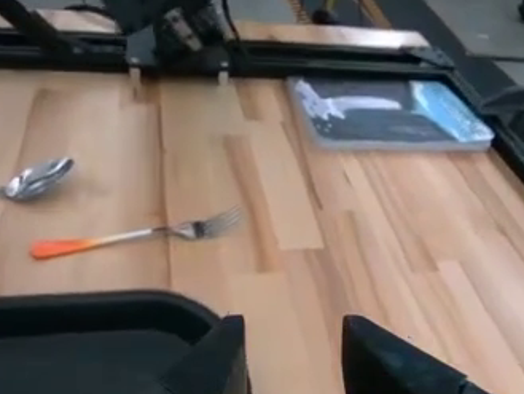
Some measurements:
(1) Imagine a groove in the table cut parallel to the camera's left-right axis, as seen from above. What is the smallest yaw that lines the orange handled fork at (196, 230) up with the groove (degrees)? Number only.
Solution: 23
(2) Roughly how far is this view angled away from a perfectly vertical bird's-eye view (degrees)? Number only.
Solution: 50
